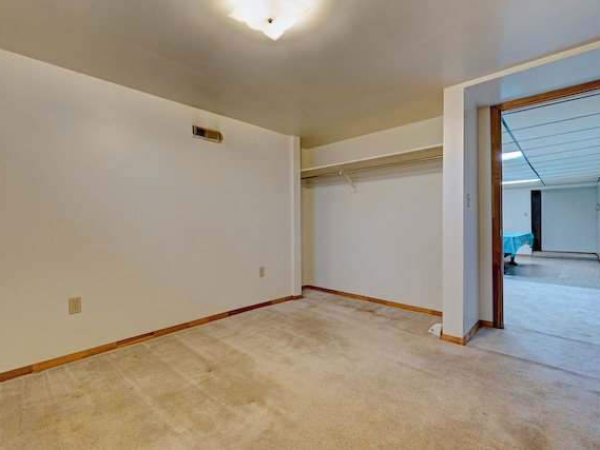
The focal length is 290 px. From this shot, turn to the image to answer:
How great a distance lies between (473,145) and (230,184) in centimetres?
244

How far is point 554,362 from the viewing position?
2175mm

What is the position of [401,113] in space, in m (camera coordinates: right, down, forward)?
(1.05, -1.17, 3.10)

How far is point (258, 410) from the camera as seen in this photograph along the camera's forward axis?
161cm

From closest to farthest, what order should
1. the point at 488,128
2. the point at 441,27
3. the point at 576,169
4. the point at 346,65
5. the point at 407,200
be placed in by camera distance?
the point at 441,27 → the point at 346,65 → the point at 488,128 → the point at 407,200 → the point at 576,169

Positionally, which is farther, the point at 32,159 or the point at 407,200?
the point at 407,200

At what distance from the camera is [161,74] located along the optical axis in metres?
2.23

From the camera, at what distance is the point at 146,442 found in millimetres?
1363

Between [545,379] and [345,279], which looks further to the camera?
[345,279]

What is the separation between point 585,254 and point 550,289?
620 cm

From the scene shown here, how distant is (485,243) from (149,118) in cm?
334

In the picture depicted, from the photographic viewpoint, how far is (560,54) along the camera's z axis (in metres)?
1.99

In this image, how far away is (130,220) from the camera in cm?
248

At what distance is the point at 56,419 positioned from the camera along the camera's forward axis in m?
1.51

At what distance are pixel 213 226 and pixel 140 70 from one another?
1.51 metres

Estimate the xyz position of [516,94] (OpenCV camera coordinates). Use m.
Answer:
(1.83, -1.11, 2.54)

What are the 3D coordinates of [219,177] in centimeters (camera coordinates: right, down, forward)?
(-86, -51, 314)

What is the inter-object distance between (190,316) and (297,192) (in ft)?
6.62

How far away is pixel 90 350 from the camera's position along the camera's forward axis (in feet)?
7.39

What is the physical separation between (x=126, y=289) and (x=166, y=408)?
1.21 metres

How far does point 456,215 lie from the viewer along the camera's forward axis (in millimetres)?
2494

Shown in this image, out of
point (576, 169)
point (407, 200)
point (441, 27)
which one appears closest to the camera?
point (441, 27)
